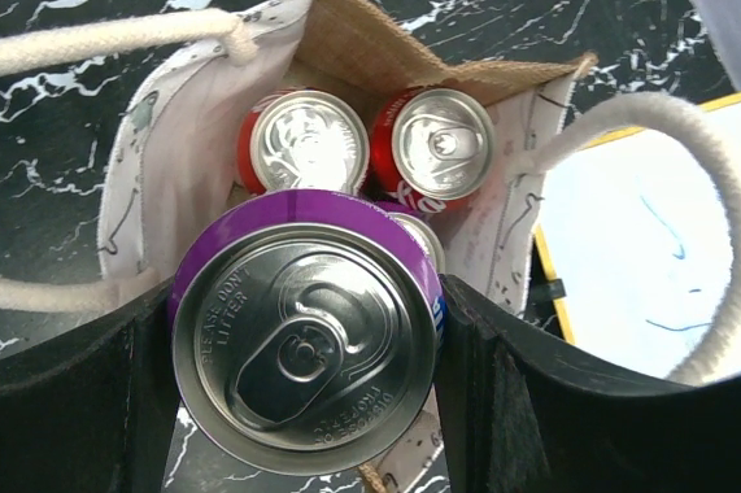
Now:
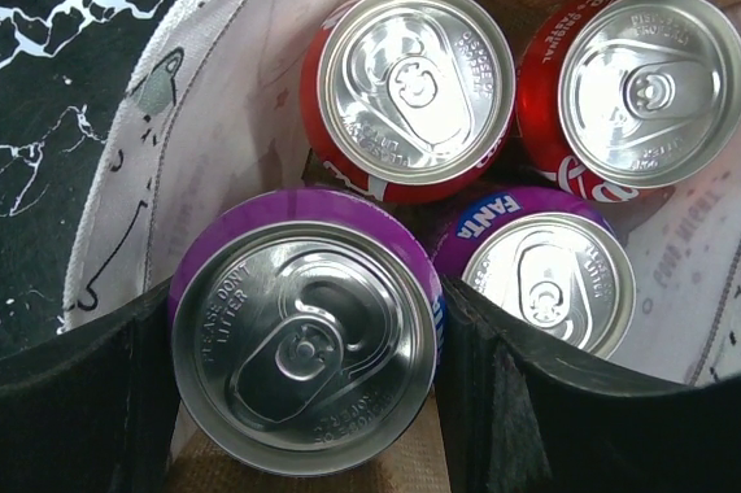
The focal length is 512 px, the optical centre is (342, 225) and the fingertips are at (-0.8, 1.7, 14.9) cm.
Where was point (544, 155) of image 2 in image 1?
[388, 181]
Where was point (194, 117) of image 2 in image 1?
[158, 140]
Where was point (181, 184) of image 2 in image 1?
[153, 187]
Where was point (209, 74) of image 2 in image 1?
[169, 113]
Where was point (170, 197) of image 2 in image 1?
[149, 194]
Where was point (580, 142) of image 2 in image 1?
[408, 172]
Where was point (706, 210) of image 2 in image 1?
[485, 217]
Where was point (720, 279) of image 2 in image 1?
[491, 253]
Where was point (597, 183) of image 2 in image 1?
[420, 198]
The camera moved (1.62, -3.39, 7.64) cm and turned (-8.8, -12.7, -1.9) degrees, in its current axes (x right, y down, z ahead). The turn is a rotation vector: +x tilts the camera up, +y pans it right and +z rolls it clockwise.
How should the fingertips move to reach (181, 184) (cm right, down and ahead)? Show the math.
In image 1: (153, 187)
Lens distortion: small
Without the rotation = (153, 187) rotated by (8.8, 12.7, 1.9) degrees = (274, 106)
Shift in x = 274 − 181 = 93 px
Pixels from centre = 274 − 342 = -68 px
Depth = (focal length × move right − pixels from centre × move ahead) / shift = (512 × 1.62 − (-68) × 7.64) / 93 = (829.44 − (-519.52)) / 93 = 1348.96 / 93 = 14.5 cm
Right of the camera = (x − centre x) × depth / focal length = (181 − 342) × 14.5 / 512 = -4.6 cm
Down from the camera = (y − centre y) × depth / focal length = (184 − 225) × 14.5 / 512 = -1.2 cm
From the fingertips = (right, down, depth) − fingertips = (-4.6, -1.2, 14.5) − (-0.8, 1.7, 14.9) = (-3.8, -2.9, -0.4) cm
Between the fingers? no
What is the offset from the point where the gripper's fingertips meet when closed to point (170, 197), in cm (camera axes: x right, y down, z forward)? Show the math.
In image 1: (149, 194)
Lens distortion: small
Without the rotation = (149, 194) rotated by (8.8, 12.7, 1.9) degrees = (270, 113)
Shift in x = 270 − 170 = 100 px
Pixels from centre = 270 − 342 = -72 px
Depth = (focal length × move right − pixels from centre × move ahead) / shift = (512 × 1.62 − (-72) × 7.64) / 100 = (829.44 − (-550.08)) / 100 = 1379.52 / 100 = 13.8 cm
Right of the camera = (x − centre x) × depth / focal length = (170 − 342) × 13.8 / 512 = -4.6 cm
Down from the camera = (y − centre y) × depth / focal length = (197 − 225) × 13.8 / 512 = -0.8 cm
From the fingertips = (right, down, depth) − fingertips = (-4.6, -0.8, 13.8) − (-0.8, 1.7, 14.9) = (-3.8, -2.5, -1.1) cm
Between the fingers? no
